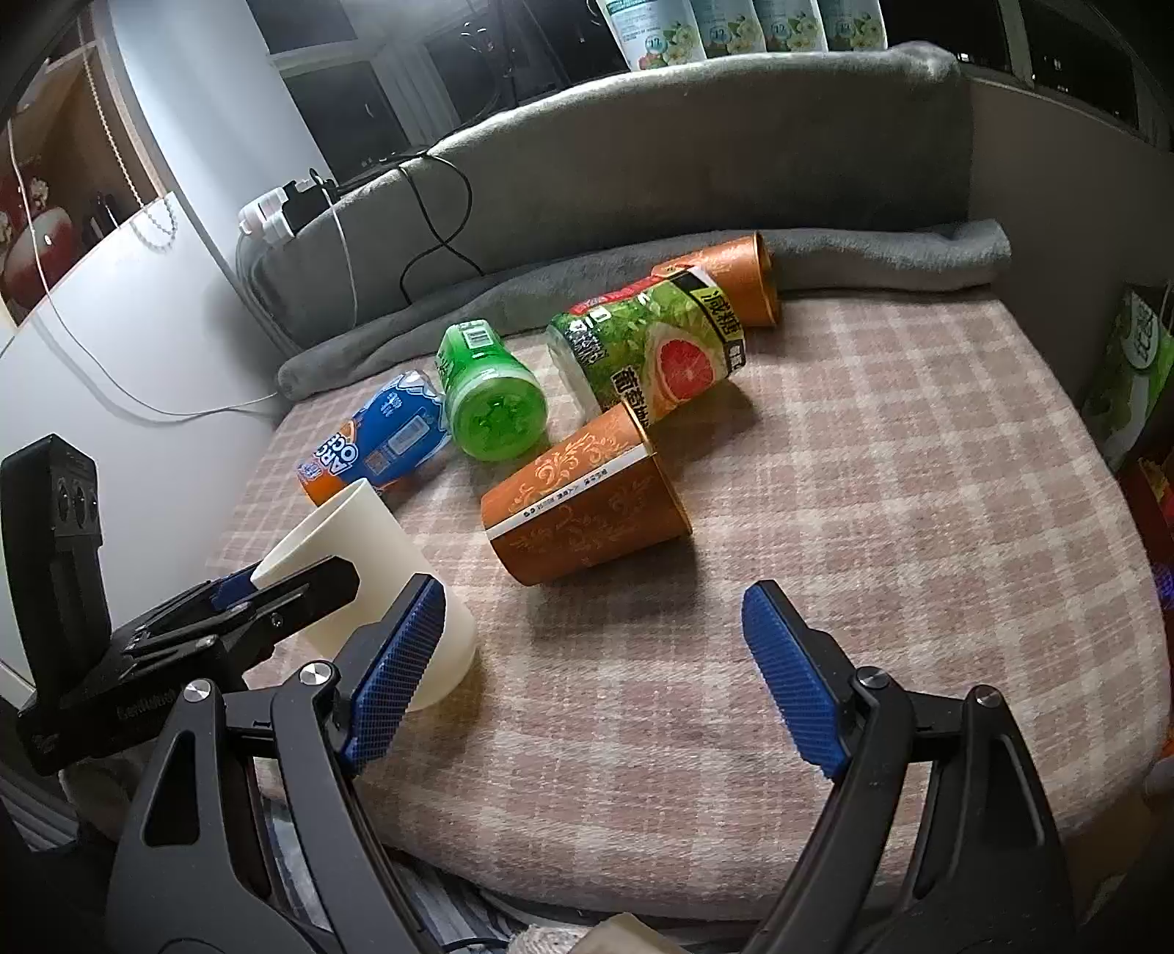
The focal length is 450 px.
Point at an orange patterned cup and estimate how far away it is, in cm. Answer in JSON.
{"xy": [596, 498], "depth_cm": 18.6}
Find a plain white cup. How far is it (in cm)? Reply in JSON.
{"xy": [356, 528], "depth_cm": 15.6}
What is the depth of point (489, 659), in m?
0.209
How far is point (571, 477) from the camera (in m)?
0.190
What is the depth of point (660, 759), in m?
0.154
